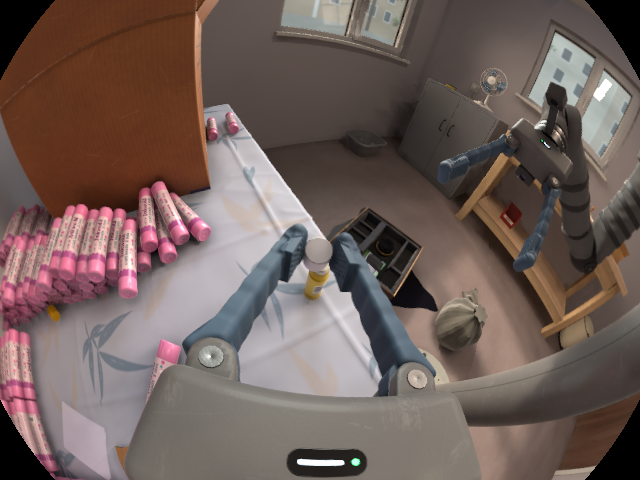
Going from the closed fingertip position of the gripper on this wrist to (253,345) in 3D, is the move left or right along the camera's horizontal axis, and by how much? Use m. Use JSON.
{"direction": "left", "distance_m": 0.075}

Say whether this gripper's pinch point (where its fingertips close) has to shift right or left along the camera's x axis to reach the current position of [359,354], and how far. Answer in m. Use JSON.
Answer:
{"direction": "right", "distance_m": 0.048}

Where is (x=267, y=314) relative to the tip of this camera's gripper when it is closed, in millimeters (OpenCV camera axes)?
(-62, 84, 66)

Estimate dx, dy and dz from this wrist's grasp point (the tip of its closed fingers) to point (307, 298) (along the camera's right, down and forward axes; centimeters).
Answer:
(-1.5, 6.8, 8.6)

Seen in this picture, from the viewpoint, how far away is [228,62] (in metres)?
0.96

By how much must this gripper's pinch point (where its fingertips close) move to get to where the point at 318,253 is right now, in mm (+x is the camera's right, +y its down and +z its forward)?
(0, 5, -12)

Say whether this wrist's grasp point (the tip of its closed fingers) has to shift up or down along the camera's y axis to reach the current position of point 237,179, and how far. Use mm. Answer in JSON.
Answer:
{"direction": "up", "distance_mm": 120}

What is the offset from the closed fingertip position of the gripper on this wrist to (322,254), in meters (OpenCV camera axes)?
(0.003, 0.006, -0.012)

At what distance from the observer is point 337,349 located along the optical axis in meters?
0.23

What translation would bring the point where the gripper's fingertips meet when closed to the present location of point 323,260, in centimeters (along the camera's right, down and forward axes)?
(0.4, 1.0, -1.4)

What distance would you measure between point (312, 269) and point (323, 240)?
2.7 centimetres

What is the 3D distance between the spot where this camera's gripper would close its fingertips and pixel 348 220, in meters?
1.17

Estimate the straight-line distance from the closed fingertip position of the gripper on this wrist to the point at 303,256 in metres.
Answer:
0.01

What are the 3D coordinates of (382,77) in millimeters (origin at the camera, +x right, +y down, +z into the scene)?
(602, -1565, 1603)

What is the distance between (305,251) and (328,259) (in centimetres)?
1.9

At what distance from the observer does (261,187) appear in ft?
1.22

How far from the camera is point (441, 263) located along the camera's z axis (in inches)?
49.34

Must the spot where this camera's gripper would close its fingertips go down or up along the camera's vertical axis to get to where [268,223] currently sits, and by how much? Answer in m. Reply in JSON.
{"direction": "up", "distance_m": 0.031}

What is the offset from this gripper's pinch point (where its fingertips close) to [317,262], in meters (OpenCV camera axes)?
(-0.001, 0.012, -0.015)
